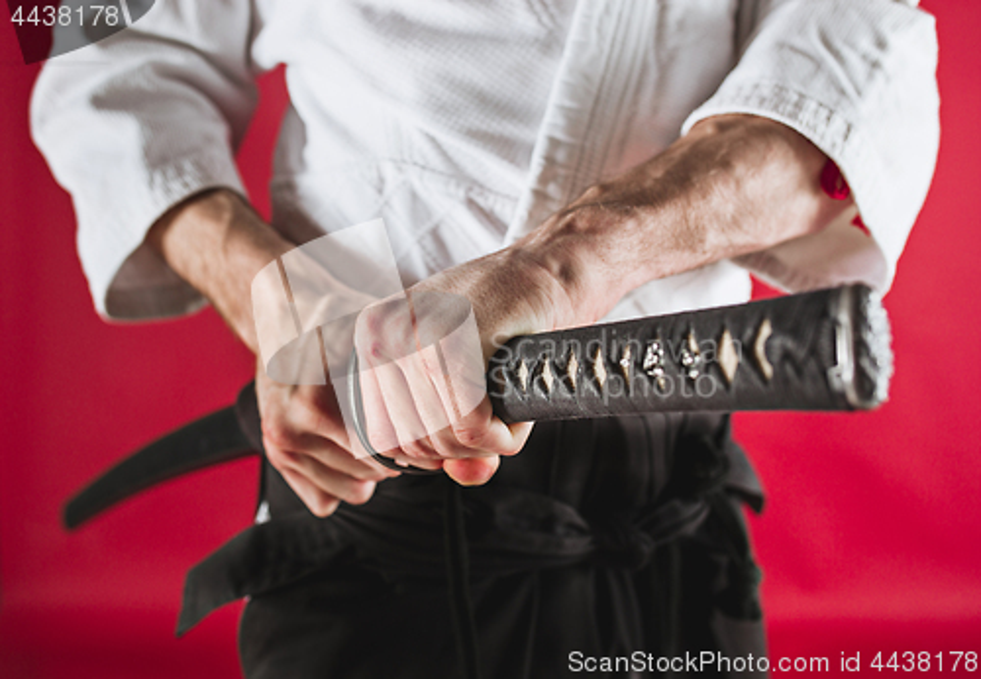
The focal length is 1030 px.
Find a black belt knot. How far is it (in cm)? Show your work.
Location: (622, 542)
Edges: (593, 526), (652, 556)
Apparent size = sqrt((652 - 593)^2 + (556 - 526)^2) = 66 px
True size ≈ 4.6 cm
Distance from the camera = focal length * true size / apparent size = 1030 * 4.6 / 66 = 71.8 cm
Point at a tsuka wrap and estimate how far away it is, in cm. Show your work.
Location: (703, 360)
Edges: (487, 383), (887, 344)
Apparent size = sqrt((887 - 487)^2 + (383 - 344)^2) = 402 px
True size ≈ 15.9 cm
Distance from the camera = focal length * true size / apparent size = 1030 * 15.9 / 402 = 40.7 cm
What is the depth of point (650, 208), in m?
0.58
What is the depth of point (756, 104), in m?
0.62
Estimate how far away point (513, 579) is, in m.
0.72
